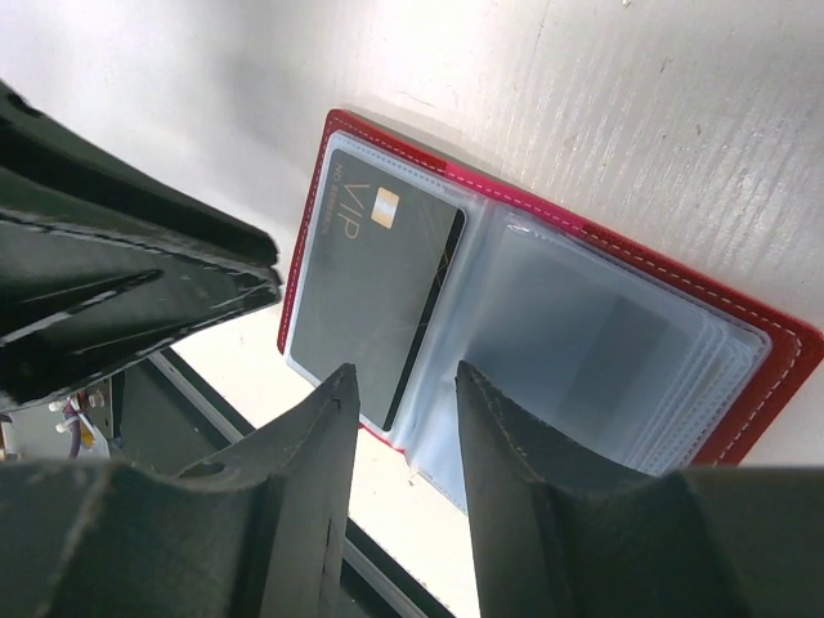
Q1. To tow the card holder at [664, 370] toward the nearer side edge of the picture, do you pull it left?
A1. No.

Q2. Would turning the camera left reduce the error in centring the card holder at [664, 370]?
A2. No.

